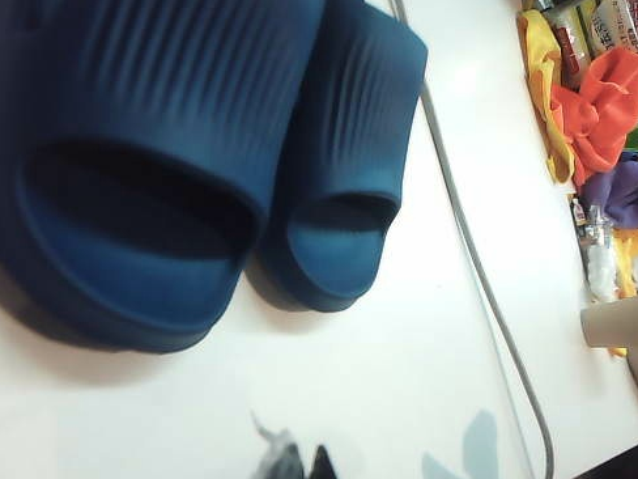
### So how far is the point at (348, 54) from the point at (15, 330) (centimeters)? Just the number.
17.9

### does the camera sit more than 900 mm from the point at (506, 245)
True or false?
False.

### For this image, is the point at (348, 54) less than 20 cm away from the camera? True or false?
False.

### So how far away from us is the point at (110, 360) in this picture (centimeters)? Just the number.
22.7

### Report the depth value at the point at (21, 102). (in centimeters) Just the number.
18.5

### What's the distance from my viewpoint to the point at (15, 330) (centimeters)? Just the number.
20.3

